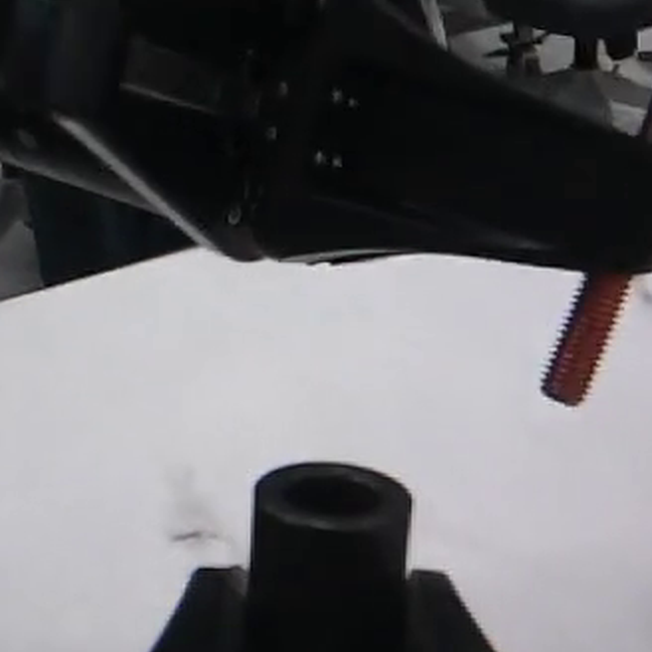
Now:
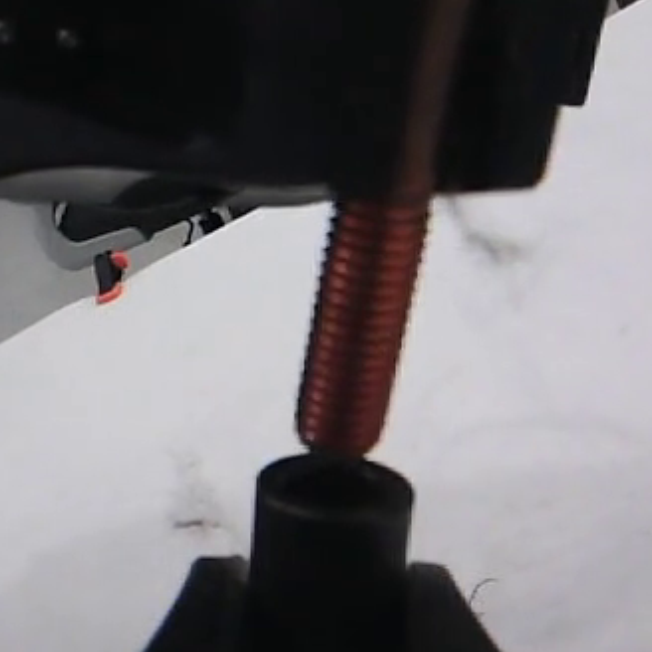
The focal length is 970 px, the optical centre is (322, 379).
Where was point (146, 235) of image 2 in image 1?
out of view
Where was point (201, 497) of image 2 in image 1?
[74, 616]
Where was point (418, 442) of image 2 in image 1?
hidden
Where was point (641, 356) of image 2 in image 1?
[486, 570]
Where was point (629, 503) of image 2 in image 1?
out of view
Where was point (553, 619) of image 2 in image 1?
out of view
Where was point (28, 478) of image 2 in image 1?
out of view
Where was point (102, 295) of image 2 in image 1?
out of view
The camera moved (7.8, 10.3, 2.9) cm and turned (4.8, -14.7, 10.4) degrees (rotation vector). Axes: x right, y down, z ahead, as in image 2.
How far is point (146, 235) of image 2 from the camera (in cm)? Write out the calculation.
Same point in image 1: out of view, so can't triangulate
Estimated depth ≈ 187.7 cm
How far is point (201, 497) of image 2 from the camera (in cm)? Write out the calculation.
Same point in image 1: (74, 616)
Lens distortion: small
With the camera's turn undone = (74, 616) rotated by (-4.8, 14.7, -10.4) degrees = (378, 715)
Parallax in y = 715 - 497 = 218 px
Pixels from centre = 715 - 379 = 336 px
Depth = (focal length × move down - pixels from centre × move ahead) / parallax = (970 × 10.3 - 336 × 2.9) / 218 = (9991 - 974.4) / 218 = 9016.6 / 218 = 41.4 cm
